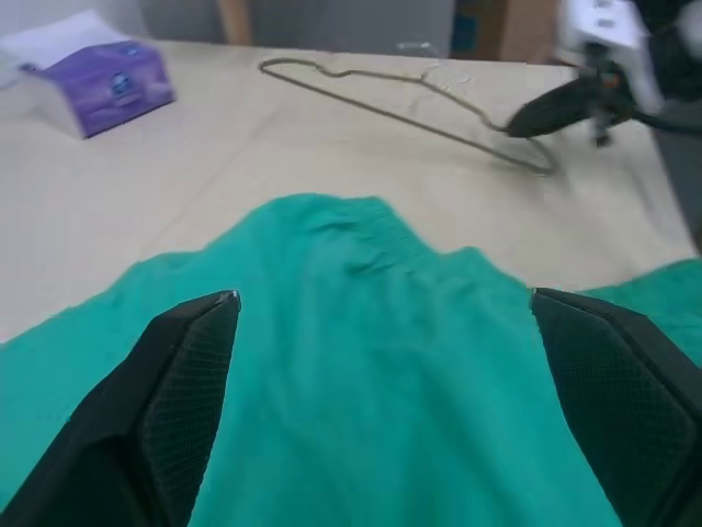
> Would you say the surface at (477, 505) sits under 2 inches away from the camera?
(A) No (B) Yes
A
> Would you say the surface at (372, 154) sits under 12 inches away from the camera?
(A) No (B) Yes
A
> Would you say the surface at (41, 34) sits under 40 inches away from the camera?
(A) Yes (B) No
A
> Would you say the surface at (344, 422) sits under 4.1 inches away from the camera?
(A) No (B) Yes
A
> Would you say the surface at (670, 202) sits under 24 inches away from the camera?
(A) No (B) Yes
B
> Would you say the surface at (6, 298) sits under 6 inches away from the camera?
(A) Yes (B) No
B
